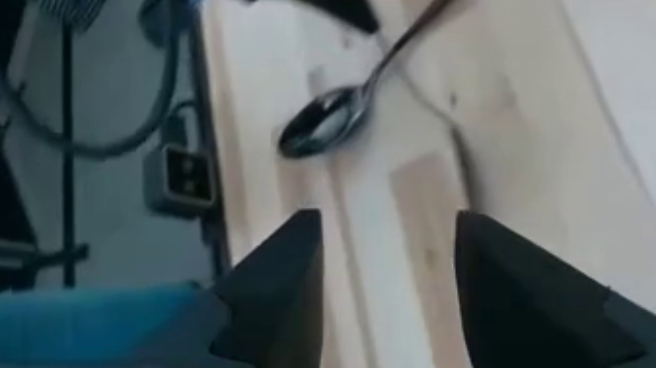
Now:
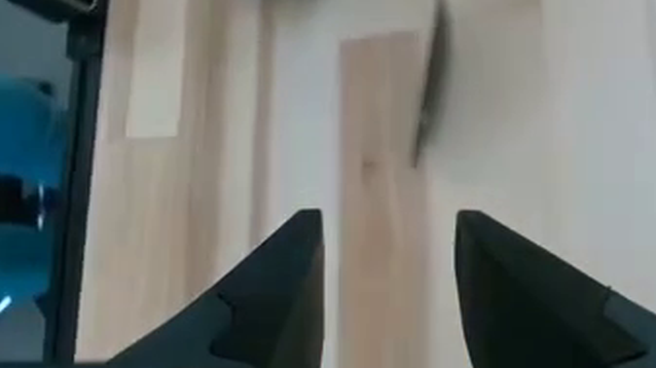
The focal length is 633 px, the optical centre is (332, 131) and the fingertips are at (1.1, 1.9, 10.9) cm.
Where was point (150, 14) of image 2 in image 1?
[253, 194]
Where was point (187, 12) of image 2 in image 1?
[279, 185]
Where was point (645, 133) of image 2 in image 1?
[614, 169]
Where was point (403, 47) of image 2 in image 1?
[433, 164]
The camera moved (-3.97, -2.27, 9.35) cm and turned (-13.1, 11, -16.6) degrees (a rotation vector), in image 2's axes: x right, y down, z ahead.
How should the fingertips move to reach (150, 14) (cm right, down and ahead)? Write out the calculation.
In image 1: (253, 194)
Lens distortion: small
With the camera's turn undone = (253, 194) rotated by (13.1, -11, 16.6) degrees = (131, 5)
Disparity in x = 131 − 150 = -19 px
Pixels from centre = 131 − 332 = -201 px
Depth = (focal length × move right − pixels from centre × move ahead) / disparity = (633 × (-3.97) − (-201) × 9.35) / (-19) = (-2513.01 − (-1879.35)) / (-19) = -633.66 / (-19) = 33.4 cm
Right of the camera = (x − centre x) × depth / focal length = (150 − 332) × 33.4 / 633 = -9.6 cm
Down from the camera = (y − centre y) × depth / focal length = (14 − 131) × 33.4 / 633 = -6.2 cm
Offset = (right, down, depth) − fingertips = (-9.6, -6.2, 33.4) − (1.1, 1.9, 10.9) = (-10.7, -8.1, 22.5) cm
Between the fingers? no
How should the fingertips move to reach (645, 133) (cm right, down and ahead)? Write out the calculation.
In image 1: (614, 169)
Lens distortion: small
With the camera's turn undone = (614, 169) rotated by (13.1, -11, 16.6) degrees = (479, 85)
Disparity in x = 479 − 645 = -166 px
Pixels from centre = 479 − 332 = 147 px
Depth = (focal length × move right − pixels from centre × move ahead) / disparity = (633 × (-3.97) − 147 × 9.35) / (-166) = (-2513.01 − 1374.45) / (-166) = -3887.46 / (-166) = 23.4 cm
Right of the camera = (x − centre x) × depth / focal length = (645 − 332) × 23.4 / 633 = 11.6 cm
Down from the camera = (y − centre y) × depth / focal length = (133 − 131) × 23.4 / 633 = 0.1 cm
Offset = (right, down, depth) − fingertips = (11.6, 0.1, 23.4) − (1.1, 1.9, 10.9) = (10.5, -1.8, 12.5) cm
Between the fingers? no
